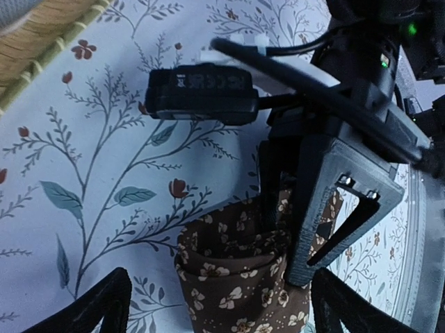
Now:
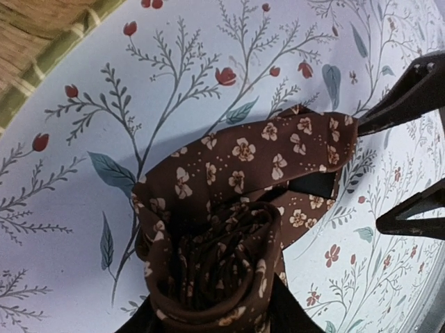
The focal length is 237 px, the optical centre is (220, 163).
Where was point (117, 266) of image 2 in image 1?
[74, 284]
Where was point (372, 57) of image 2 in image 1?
hidden
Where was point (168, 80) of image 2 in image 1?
[100, 116]
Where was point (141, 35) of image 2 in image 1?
[76, 81]
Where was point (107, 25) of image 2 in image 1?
[49, 75]
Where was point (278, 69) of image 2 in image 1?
hidden
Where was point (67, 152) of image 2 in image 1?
[22, 183]
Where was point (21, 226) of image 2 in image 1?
out of view
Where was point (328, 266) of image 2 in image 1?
hidden
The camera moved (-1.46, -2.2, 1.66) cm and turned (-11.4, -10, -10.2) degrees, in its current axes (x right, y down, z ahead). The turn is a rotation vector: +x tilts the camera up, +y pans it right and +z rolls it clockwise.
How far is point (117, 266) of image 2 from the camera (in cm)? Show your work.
Match in image 1: (74, 284)
Lens distortion: too large to triangulate
Estimated depth ≈ 10.1 cm
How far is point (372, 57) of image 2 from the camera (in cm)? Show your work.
Match in image 1: hidden, so can't triangulate
Estimated depth ≈ 16.2 cm
